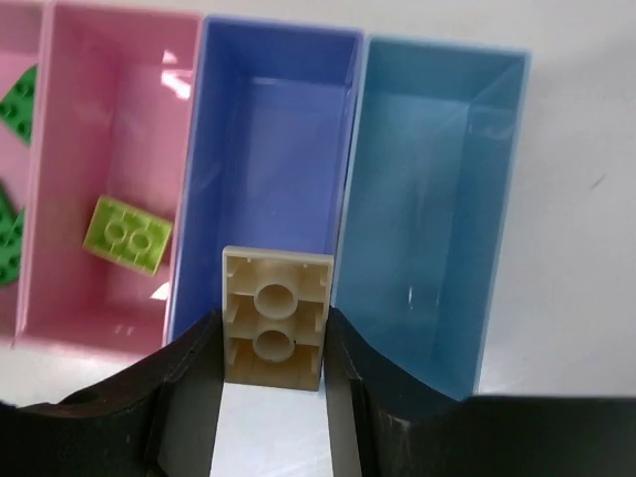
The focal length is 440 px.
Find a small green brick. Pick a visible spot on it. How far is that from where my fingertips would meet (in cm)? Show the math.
Where the fingertips would meet: pixel (274, 319), depth: about 14.9 cm
Small green brick: pixel (130, 237), depth: about 25.4 cm
Forward = object depth - fingertip depth = 25.4 - 14.9 = 10.5 cm
Right of the fingertips: about -8.9 cm
Down from the fingertips: about -3.4 cm
Straight-line distance = sqrt(forward^2 + right^2 + down^2) = sqrt(10.5^2 + (-8.9)^2 + (-3.4)^2) = 14.2 cm
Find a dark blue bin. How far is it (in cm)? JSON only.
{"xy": [277, 83], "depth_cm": 26.4}
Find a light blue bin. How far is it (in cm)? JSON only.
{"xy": [438, 117], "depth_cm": 26.0}
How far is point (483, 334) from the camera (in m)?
0.201
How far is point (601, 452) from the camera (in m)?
0.031
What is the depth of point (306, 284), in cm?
13.4
